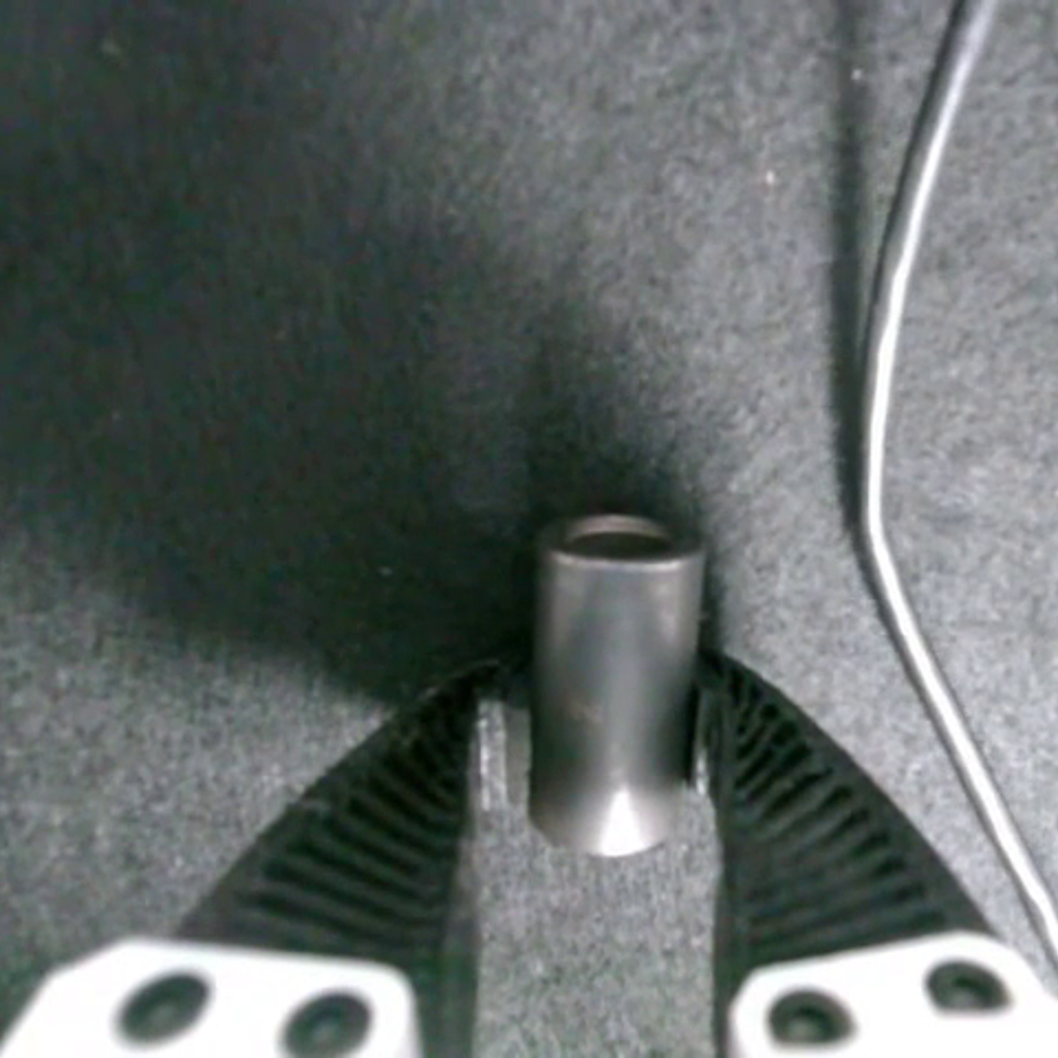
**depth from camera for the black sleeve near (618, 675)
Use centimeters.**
It's about 10.6 cm away.

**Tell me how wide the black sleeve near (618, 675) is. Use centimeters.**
roughly 1.8 cm

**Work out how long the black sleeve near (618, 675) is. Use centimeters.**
Roughly 3.8 cm at its longest.

